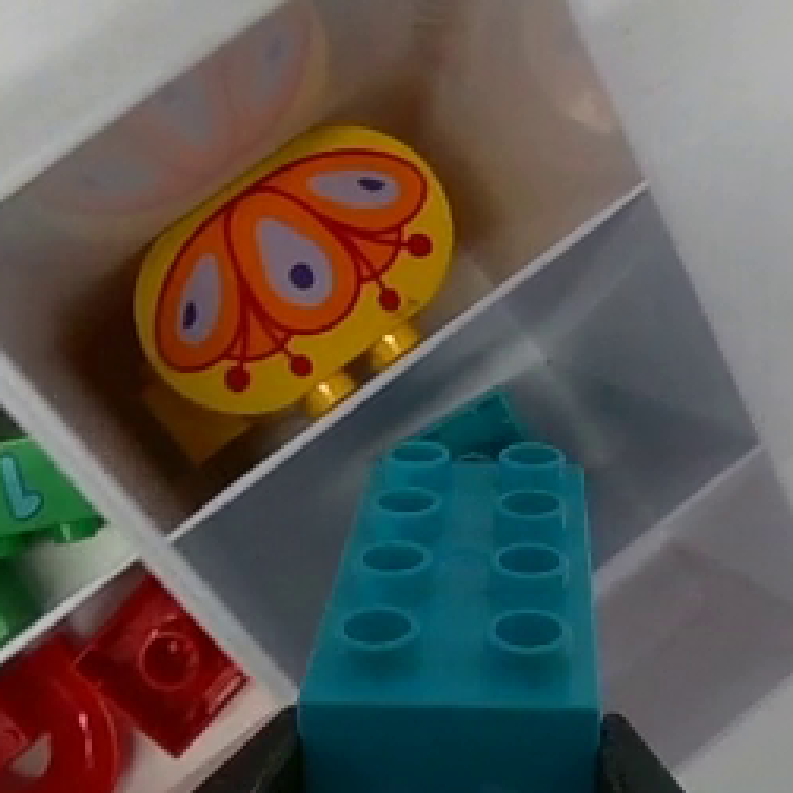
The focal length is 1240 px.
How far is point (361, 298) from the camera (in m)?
0.23
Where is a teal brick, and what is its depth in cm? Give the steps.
Pixel: (453, 623)
Endpoints: (316, 639), (594, 645)
Apparent span = sqrt((594 - 316)^2 + (645 - 639)^2) = 278 px
Actual span ≈ 3.1 cm
Depth = focal length * actual span / apparent span = 1240 * 3.1 / 278 = 13.8 cm
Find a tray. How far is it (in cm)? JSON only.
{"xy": [544, 4], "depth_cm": 18.0}
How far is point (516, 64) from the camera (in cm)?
20.2
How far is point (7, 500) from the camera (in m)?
0.25
